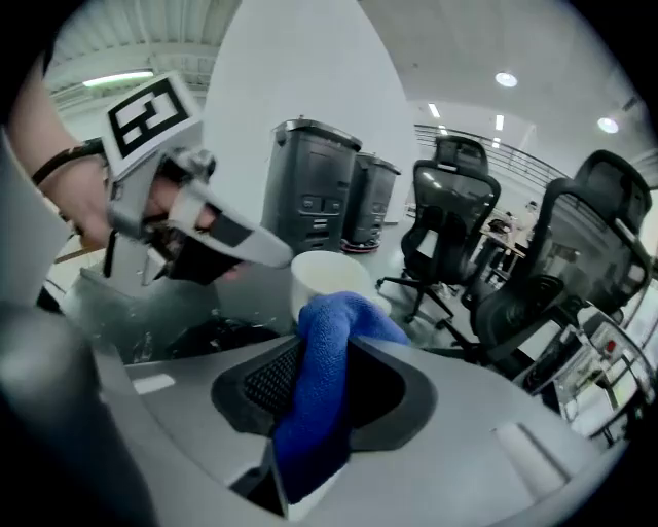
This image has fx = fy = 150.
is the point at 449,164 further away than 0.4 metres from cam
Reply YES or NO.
YES

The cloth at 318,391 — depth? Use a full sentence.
The camera sees the cloth at 318,391 at a depth of 0.075 metres.

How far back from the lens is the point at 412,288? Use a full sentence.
From where the picture was taken, the point at 412,288 is about 1.306 metres away.

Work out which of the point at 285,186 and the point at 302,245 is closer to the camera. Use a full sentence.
Of the point at 285,186 and the point at 302,245, nearest the camera position is the point at 285,186.

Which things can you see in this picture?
I can see a cloth, a cup, bins, office chairs, a hand holding a device with a black and white marker, and ceiling lights.

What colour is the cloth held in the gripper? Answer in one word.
Blue

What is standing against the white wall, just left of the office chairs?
Two dark plastic bins with lids are standing there.

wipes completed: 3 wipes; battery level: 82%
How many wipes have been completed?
3 wipes have been completed.

